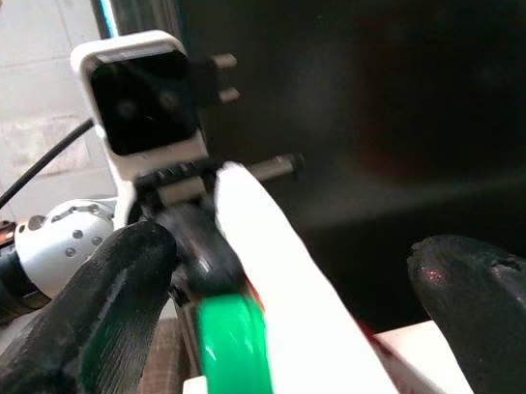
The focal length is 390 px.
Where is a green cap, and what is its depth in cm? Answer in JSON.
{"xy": [232, 325], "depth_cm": 9.5}
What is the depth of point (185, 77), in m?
0.177
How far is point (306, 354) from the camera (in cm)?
8.7
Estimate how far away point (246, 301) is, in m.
0.102
